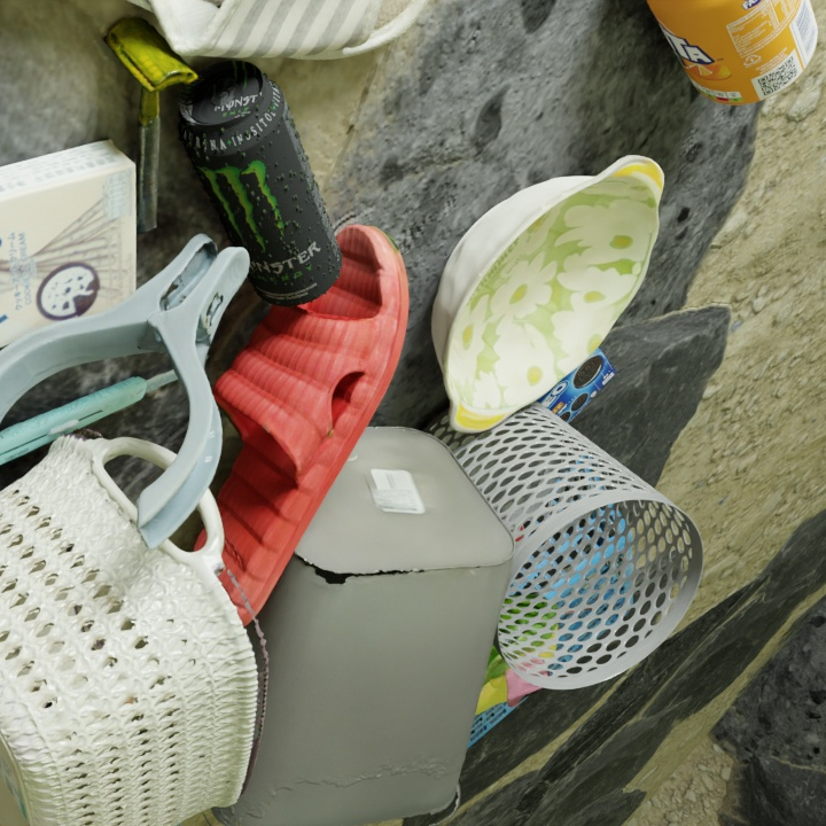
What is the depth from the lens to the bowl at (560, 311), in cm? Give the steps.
Opposite edges: (436, 358), (663, 173)
True span parallel to the image plane ≈ 20.1 cm
Span in the image = √((663 - 436)² + (358 - 173)²) = 293 px
Focal length ≈ 1050 px
Depth = focal length × true span / span in the image = 1050 × 20.1 / 293 = 72.0 cm
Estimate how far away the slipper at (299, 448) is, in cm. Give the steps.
Opposite edges: (397, 248), (223, 555)
True span parallel to the image plane ≈ 20.1 cm
Span in the image = √((397 - 223)² + (555 - 248)²) = 353 px
Depth = focal length × true span / span in the image = 1050 × 20.1 / 353 = 59.8 cm
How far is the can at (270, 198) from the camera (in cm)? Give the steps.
Opposite edges: (212, 64), (307, 302)
True span parallel to the image plane ≈ 13.0 cm
Span in the image = √((307 - 212)² + (302 - 64)²) = 256 px
Depth = focal length × true span / span in the image = 1050 × 13.0 / 256 = 53.3 cm
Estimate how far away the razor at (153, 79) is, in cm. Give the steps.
Opposite edges: (119, 20), (156, 227)
True span parallel to the image plane ≈ 9.8 cm
Span in the image = √((156 - 119)² + (227 - 20)²) = 210 px
Depth = focal length × true span / span in the image = 1050 × 9.8 / 210 = 49.0 cm
